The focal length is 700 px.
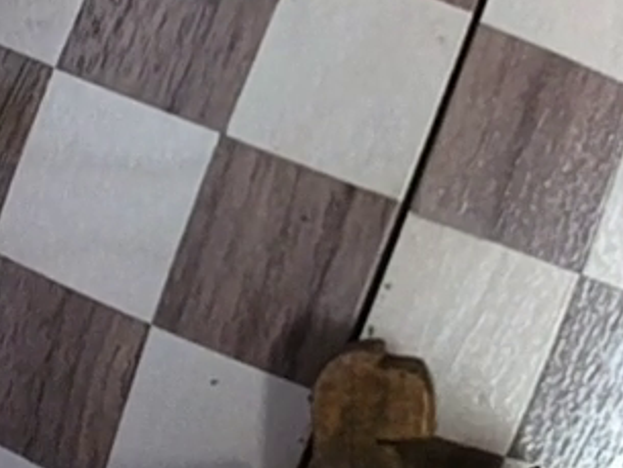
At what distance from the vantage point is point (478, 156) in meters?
0.101

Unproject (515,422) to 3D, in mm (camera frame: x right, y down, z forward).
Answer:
(31, 30, 103)

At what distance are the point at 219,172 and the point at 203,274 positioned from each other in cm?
1.5

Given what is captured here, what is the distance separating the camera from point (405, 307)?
10.3cm

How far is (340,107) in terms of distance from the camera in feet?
0.334

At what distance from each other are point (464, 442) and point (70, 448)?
6.2cm

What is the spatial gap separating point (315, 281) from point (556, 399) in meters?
0.042

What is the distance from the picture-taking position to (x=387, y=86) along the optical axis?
0.333 ft

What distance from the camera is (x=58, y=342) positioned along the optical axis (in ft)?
0.347

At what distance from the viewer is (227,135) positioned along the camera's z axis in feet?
0.337

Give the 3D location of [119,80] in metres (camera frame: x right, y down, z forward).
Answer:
(-0.030, -0.023, 0.103)

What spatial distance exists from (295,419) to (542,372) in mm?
38

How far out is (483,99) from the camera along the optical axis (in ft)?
0.331

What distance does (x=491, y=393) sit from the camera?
0.103 metres

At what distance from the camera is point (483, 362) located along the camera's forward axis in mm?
103

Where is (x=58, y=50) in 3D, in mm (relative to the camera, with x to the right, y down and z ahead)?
(-41, -28, 104)

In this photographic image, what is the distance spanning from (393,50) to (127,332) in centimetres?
5.9

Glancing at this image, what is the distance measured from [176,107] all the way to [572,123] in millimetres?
60
